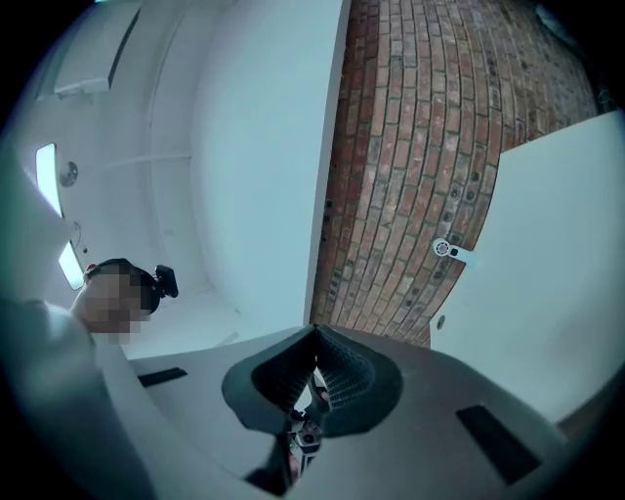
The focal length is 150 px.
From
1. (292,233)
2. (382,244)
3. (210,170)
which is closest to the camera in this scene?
(382,244)

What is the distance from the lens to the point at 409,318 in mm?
640

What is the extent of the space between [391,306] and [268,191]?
2.792ft

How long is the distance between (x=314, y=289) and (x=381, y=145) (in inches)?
33.76

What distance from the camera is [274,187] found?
65.6 cm

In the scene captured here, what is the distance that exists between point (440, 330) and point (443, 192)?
21.31 inches

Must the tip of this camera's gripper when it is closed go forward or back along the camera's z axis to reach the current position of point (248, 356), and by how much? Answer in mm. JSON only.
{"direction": "back", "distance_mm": 47}

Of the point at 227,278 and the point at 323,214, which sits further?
the point at 227,278

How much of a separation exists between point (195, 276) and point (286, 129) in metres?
1.982

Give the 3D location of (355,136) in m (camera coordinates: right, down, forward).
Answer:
(0.175, -0.479, 0.519)

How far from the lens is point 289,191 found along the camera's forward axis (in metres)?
0.622

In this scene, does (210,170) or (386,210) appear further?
(210,170)

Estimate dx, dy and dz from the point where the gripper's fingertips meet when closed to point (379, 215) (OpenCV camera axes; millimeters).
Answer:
(282, -200, 481)

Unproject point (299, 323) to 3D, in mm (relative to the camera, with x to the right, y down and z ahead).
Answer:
(-100, 494, 925)

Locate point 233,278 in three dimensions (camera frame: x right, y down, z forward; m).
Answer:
(-0.751, 0.269, 1.267)

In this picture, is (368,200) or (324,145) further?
(368,200)

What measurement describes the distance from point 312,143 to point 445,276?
30.03 inches

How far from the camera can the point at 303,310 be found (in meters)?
0.849

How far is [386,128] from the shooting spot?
44.7 cm

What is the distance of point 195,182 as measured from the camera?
3.866ft

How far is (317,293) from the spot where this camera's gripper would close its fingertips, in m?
0.864

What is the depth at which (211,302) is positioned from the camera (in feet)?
4.923

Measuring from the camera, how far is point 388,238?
1.956 ft

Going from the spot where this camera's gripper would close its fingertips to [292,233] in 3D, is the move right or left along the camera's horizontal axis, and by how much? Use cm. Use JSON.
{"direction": "left", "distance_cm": 9.7}

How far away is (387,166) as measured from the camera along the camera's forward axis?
50.3 centimetres

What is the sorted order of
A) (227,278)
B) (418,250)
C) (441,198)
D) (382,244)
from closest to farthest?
1. (441,198)
2. (418,250)
3. (382,244)
4. (227,278)

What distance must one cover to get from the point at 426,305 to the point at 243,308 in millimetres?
1533
